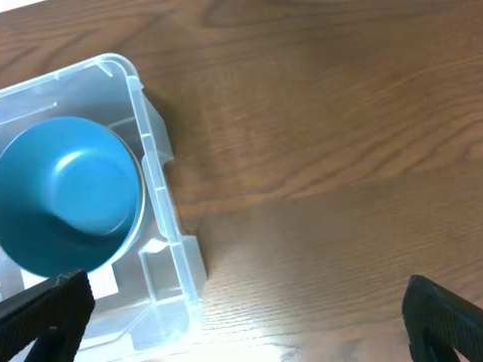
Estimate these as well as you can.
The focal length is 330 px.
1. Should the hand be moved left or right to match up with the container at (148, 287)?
left
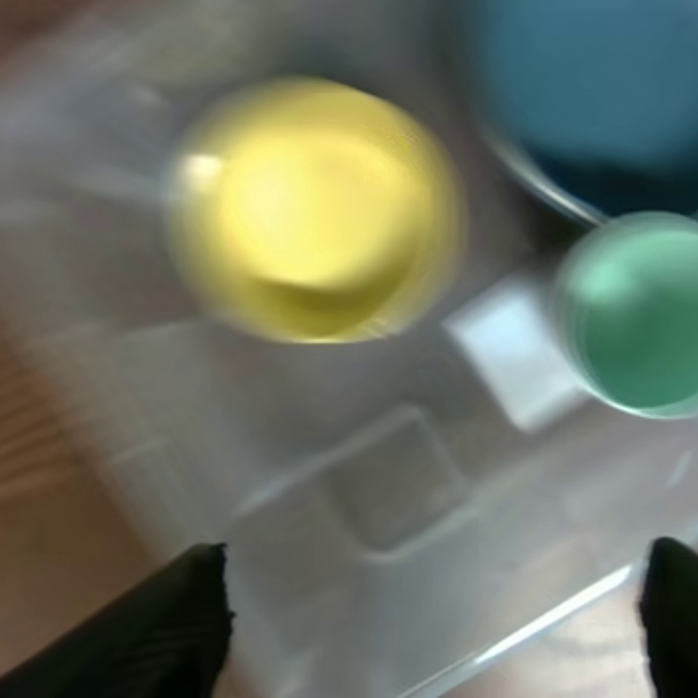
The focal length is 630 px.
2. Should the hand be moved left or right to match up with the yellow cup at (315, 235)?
left
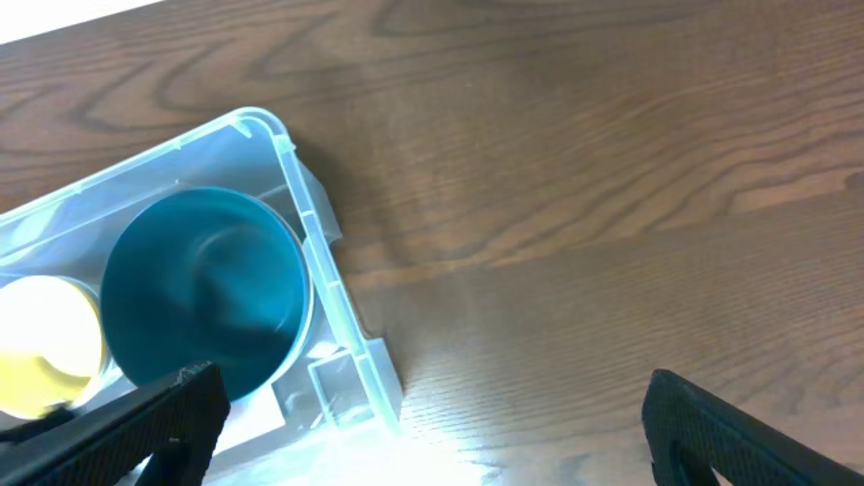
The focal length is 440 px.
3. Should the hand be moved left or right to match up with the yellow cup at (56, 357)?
left
